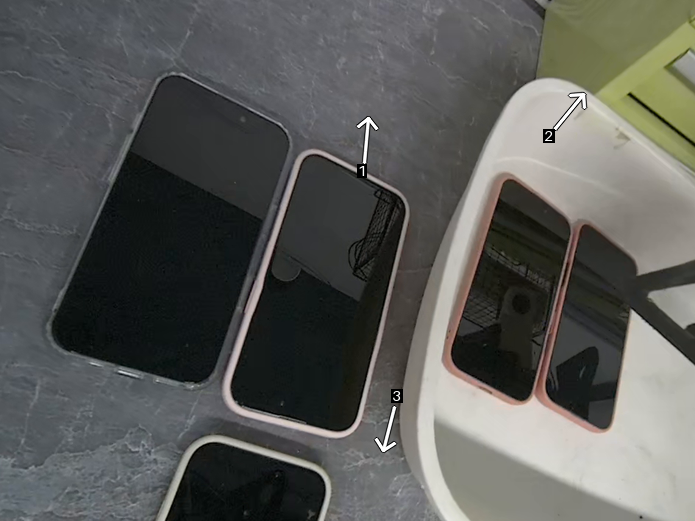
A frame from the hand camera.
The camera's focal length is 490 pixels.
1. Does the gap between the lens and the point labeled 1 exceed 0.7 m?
nope
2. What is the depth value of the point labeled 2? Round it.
0.31 m
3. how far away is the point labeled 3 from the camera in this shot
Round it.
0.29 m
